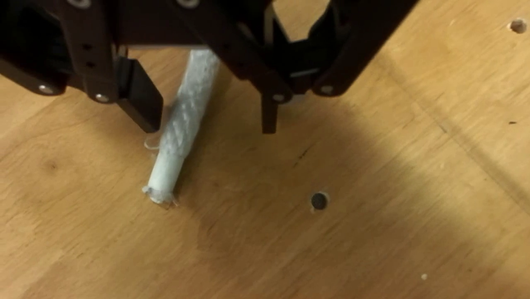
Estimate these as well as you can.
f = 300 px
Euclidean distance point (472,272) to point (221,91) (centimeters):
16.4
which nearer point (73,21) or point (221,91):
point (73,21)
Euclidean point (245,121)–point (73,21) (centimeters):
10.5
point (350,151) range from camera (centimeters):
16.8
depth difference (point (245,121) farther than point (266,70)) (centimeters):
7.3
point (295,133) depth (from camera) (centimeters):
17.0
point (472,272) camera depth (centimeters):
15.5
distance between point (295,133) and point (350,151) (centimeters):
3.1
